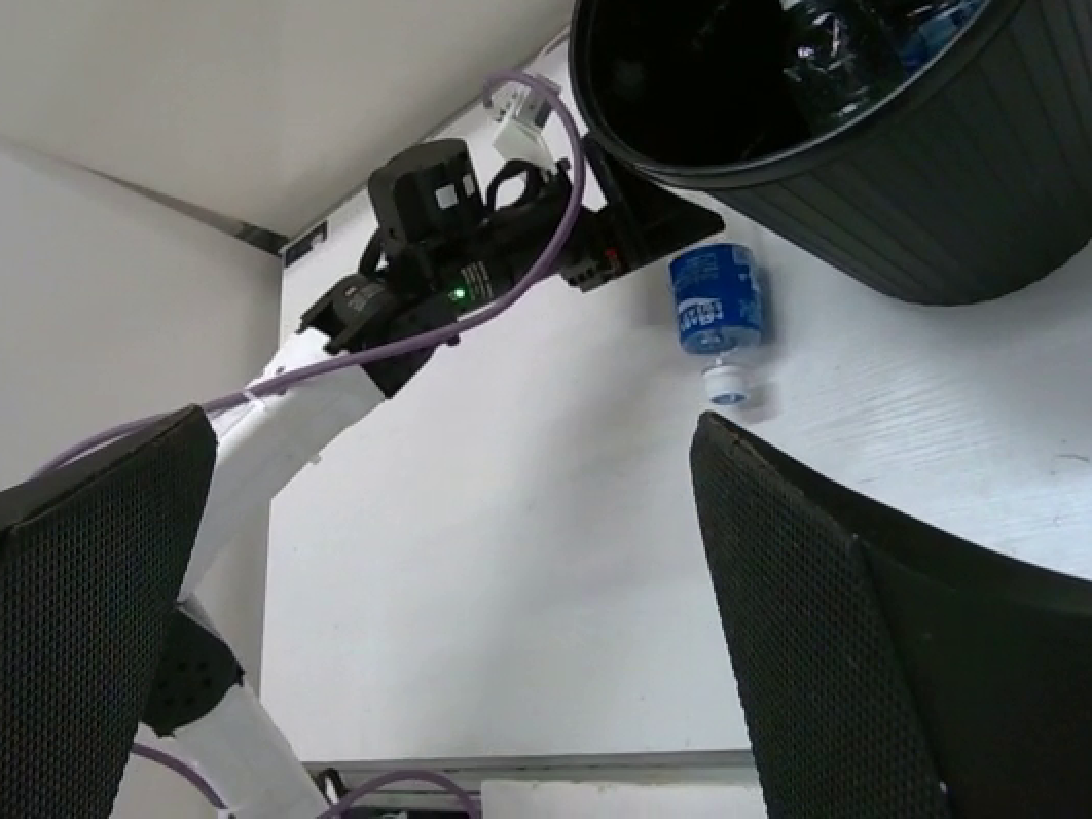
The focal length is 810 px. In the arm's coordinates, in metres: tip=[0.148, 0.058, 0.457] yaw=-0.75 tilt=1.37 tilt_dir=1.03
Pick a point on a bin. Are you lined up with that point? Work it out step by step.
Bin: pixel (961, 190)
Spot straight below the gripper: (1055, 589)
Offset right in the image ≈ 0.036 m (measured in the arm's xy plane; from this camera angle, the point appears left of the landing spot)
Offset up in the image ≈ 0.166 m
Image right, in the arm's axes = (cos(yaw), sin(yaw)) = (cos(-0.75), sin(-0.75)) = (0.732, -0.682)
Image up, in the arm's axes = (-sin(yaw), cos(yaw)) = (0.682, 0.732)
Move = offset right × image right + offset up × image up = 0.036 × (0.732, -0.682) + 0.166 × (0.682, 0.732) = (0.140, 0.097) m
Target = tip + move = (0.148, 0.058) + (0.140, 0.097) = (0.288, 0.155) m
Distance to move = √(0.140² + 0.097²) = 0.170 m
Lined up (within 0.02 m)? 0.170 ≥ 0.02, so no
